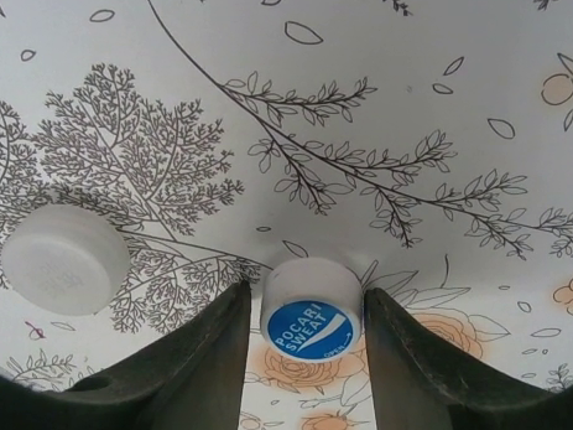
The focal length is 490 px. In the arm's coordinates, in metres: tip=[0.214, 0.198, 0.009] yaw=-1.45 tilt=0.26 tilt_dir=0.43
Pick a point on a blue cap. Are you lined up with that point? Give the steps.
Blue cap: at (310, 327)
Spot straight below the gripper: (306, 294)
Error right in the picture ≈ 0.002 m
Error up in the picture ≈ 0.002 m
Picture right, in the arm's axes = (cos(yaw), sin(yaw)) = (cos(-1.45), sin(-1.45)) = (0.121, -0.993)
Picture up, in the arm's axes = (-sin(yaw), cos(yaw)) = (0.993, 0.121)
Move = error right · picture right + error up · picture up = 0.002 · (0.121, -0.993) + 0.002 · (0.993, 0.121) = (0.002, -0.002) m
New position = tip + move = (0.214, 0.198) + (0.002, -0.002) = (0.216, 0.196) m
Distance to move = √(0.002² + (-0.002)²) = 0.003 m
Lined up (within 0.02 m)? 0.003 < 0.02, so yes
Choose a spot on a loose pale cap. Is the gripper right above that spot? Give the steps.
Loose pale cap: at (66, 259)
Spot straight below the gripper: (306, 294)
Error right in the picture ≈ -0.063 m
Error up in the picture ≈ 0.021 m
Picture right, in the arm's axes = (cos(yaw), sin(yaw)) = (cos(-1.45), sin(-1.45)) = (0.121, -0.993)
Picture up, in the arm's axes = (-sin(yaw), cos(yaw)) = (0.993, 0.121)
Move = error right · picture right + error up · picture up = -0.063 · (0.121, -0.993) + 0.021 · (0.993, 0.121) = (0.013, 0.065) m
New position = tip + move = (0.214, 0.198) + (0.013, 0.065) = (0.227, 0.263) m
Distance to move = √(0.013² + 0.065²) = 0.066 m
Lined up (within 0.02 m)? 0.066 ≥ 0.02, so no
